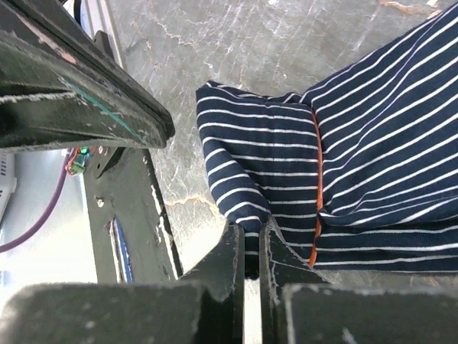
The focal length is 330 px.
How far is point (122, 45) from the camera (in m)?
0.38
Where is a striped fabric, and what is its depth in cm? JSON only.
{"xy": [449, 115], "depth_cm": 12.6}
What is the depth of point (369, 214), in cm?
13.4
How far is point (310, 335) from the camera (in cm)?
3.1
